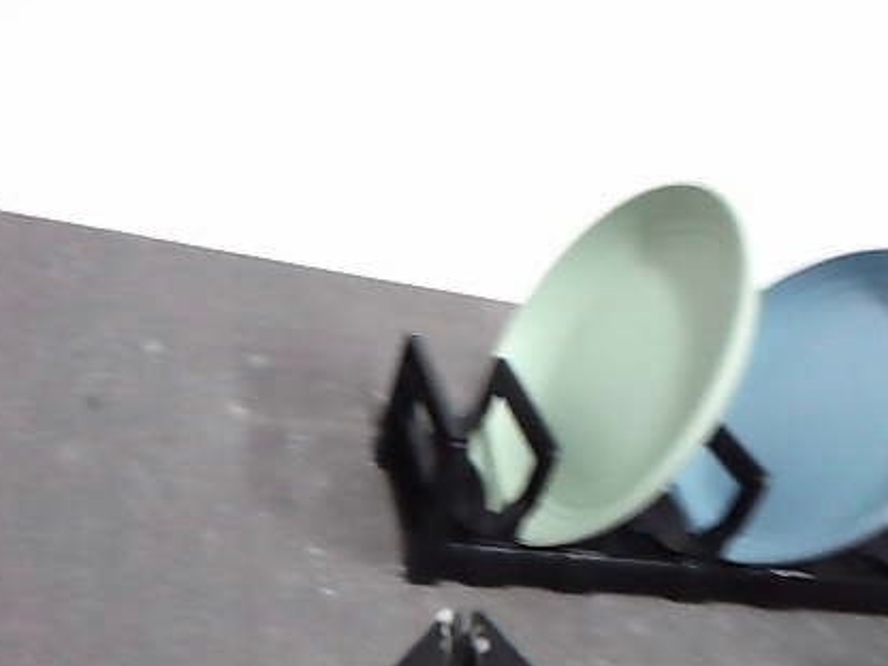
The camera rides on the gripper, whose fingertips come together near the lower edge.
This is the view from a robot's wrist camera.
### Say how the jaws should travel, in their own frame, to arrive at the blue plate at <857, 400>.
You'd move 21.0cm to the right, 8.5cm down and 38.0cm forward.

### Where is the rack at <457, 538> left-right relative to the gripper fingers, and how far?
That's 0.2cm to the left.

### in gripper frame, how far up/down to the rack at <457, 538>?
In the end effector's frame, the vertical correction needed to align with the rack at <457, 538> is 13.6cm down.

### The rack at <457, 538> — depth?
I'd estimate 47.5cm.

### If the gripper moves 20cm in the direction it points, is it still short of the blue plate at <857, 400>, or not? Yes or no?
yes

